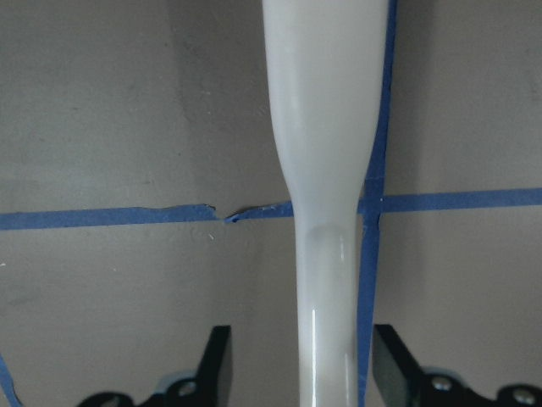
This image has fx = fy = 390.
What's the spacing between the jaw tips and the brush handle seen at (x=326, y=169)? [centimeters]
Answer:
~7.5 centimeters
